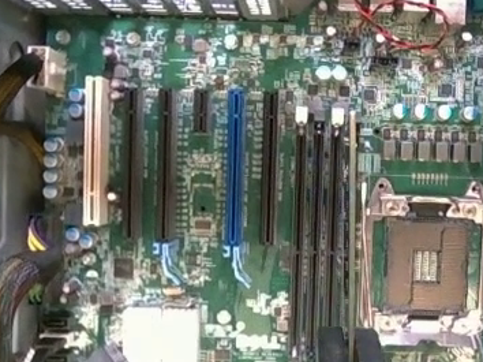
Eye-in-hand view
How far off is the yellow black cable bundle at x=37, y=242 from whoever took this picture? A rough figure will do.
28 cm

